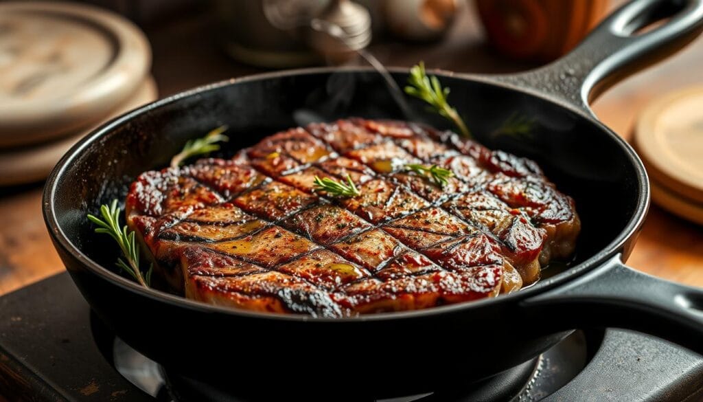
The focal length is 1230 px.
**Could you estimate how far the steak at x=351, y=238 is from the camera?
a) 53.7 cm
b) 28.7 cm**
a

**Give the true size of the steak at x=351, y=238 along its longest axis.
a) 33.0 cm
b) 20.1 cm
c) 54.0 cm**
b

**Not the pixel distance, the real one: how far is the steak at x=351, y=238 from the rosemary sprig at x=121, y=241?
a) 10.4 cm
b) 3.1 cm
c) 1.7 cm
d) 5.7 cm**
a

